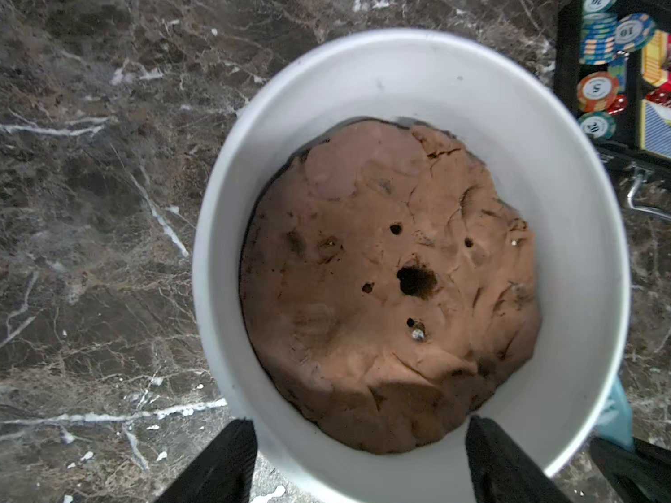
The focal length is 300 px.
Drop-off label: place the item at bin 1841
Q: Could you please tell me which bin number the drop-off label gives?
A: Bin 1841
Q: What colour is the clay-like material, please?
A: The clay-like material is brown.
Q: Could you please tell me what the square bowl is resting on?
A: The bowl is actually round, and it rests on a dark marbled surface.
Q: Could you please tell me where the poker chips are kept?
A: In the black case
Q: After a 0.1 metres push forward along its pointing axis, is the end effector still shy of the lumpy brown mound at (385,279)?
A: nope
